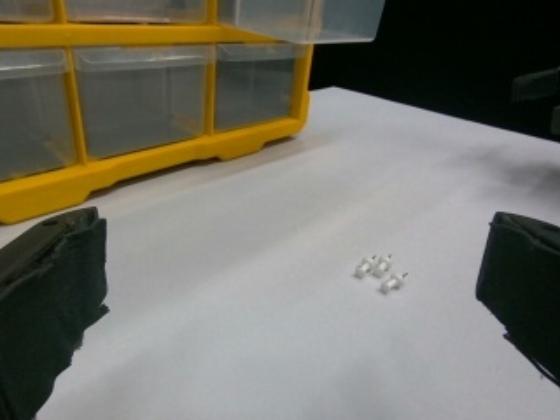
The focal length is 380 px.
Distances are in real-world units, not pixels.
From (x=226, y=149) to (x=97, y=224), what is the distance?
0.290m

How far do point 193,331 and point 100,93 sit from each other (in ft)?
0.608

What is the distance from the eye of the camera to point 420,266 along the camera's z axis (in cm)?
25.9

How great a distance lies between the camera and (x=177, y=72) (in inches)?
12.08

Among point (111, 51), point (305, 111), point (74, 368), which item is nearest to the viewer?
point (74, 368)

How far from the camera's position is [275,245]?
25.9cm

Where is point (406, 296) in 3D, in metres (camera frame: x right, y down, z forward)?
(0.075, 0.052, 0.232)

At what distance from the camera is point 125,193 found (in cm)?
29.3

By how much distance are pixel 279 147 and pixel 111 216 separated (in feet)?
0.680

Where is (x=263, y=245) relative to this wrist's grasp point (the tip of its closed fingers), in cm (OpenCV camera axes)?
(-1.4, 1.7, 14.3)

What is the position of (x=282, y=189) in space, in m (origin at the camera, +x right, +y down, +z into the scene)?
(0.002, -0.017, 0.333)

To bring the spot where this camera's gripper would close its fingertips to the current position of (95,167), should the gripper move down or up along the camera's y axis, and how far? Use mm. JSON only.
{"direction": "up", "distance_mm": 40}

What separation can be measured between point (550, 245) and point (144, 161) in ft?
0.932

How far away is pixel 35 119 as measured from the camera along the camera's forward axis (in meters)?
0.240

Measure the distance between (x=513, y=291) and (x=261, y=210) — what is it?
223mm

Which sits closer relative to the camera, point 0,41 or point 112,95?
point 0,41

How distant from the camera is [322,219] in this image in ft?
0.975

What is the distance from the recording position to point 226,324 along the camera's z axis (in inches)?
7.66

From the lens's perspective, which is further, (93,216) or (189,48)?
(189,48)

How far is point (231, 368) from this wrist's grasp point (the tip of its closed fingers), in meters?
0.091

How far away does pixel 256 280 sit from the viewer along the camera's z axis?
0.226m

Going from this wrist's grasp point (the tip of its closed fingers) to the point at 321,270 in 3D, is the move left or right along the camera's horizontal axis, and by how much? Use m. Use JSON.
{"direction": "right", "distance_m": 0.023}

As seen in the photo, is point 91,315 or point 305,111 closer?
point 91,315

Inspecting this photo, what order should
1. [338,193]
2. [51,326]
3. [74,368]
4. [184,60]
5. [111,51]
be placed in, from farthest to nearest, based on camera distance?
[338,193]
[184,60]
[111,51]
[74,368]
[51,326]

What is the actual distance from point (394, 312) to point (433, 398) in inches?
2.05

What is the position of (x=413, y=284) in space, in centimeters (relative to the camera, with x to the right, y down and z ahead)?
(8.3, 4.6, 24.2)

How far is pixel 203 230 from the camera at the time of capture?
26.5 centimetres
